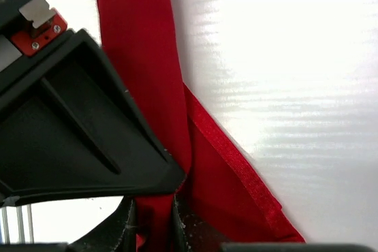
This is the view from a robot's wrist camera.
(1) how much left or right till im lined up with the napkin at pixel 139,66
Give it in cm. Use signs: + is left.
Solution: 0.7
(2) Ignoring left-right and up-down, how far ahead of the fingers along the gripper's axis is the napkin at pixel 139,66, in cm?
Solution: 4.1
